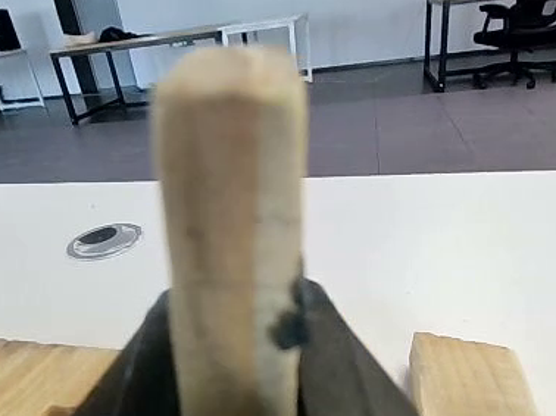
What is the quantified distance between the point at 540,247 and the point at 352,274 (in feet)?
0.353

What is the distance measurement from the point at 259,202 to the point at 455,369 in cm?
13.2

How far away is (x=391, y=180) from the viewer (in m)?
0.358

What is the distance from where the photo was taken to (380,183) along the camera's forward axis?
14.08 inches

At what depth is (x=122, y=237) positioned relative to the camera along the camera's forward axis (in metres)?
0.337

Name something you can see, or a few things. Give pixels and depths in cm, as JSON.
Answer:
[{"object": "wooden peg", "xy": [231, 185], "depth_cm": 5.2}]

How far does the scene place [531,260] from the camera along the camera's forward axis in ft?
0.825

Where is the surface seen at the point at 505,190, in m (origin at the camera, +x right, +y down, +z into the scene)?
(0.160, -0.012, 0.322)

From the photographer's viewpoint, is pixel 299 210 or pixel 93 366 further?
pixel 93 366

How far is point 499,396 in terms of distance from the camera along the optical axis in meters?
0.143

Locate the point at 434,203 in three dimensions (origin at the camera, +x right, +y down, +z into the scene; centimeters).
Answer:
(11.0, -0.3, 31.9)

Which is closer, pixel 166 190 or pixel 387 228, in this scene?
pixel 166 190

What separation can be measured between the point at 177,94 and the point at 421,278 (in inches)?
8.91

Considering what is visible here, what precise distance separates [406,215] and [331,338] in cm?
25.3

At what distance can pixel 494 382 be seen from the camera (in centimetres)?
14.8

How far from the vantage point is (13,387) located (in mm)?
156

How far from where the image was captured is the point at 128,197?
1.309 feet
